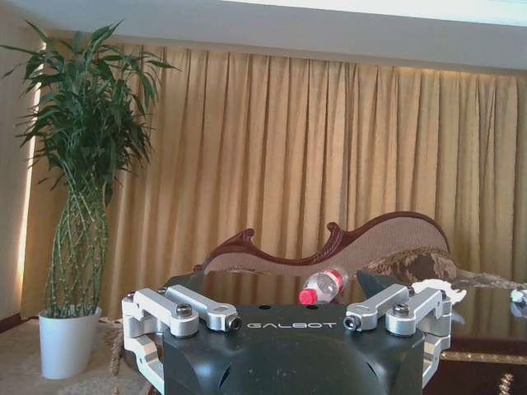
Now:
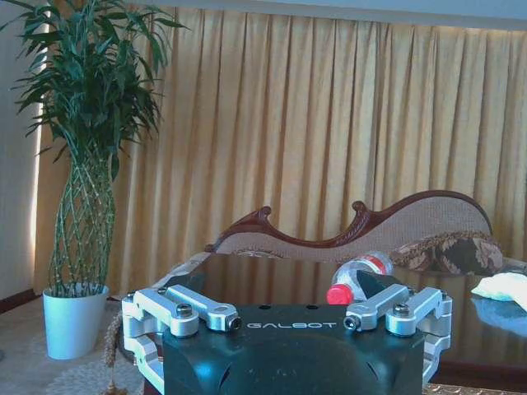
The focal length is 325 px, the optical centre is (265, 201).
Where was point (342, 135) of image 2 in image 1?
[317, 162]
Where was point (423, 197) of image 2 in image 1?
[390, 217]
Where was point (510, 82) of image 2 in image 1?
[461, 115]
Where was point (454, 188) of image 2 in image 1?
[417, 209]
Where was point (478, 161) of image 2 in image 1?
[438, 184]
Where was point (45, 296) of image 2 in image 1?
[41, 318]
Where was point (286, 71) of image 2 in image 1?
[266, 104]
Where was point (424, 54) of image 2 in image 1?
[387, 91]
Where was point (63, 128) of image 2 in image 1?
[62, 160]
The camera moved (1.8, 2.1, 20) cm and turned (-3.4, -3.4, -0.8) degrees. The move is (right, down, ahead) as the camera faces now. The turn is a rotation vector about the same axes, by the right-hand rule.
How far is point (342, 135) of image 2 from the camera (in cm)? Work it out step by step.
Match in image 1: (317, 162)
Lens distortion: small
Corrected for the turn = (317, 162) rotated by (3.4, 3.4, 0.8) degrees = (338, 143)
Parallax in y = 143 − 135 = 8 px, too small to triangulate
Depth ≈ 243.6 cm
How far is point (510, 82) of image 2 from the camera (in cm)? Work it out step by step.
Match in image 1: (461, 115)
Lens distortion: small
Corrected for the turn = (461, 115) rotated by (3.4, 3.4, 0.8) degrees = (494, 93)
Parallax in x = 494 − 510 = -16 px
Pixels from centre = 494 − 265 = 229 px
Depth = (focal length × move right − pixels from centre × move ahead) ÷ parallax = (325 × 1.8 − 229 × 20) ÷ (-16) = (585 − 4580) ÷ (-16) = -3995 ÷ (-16) = 249.7 cm
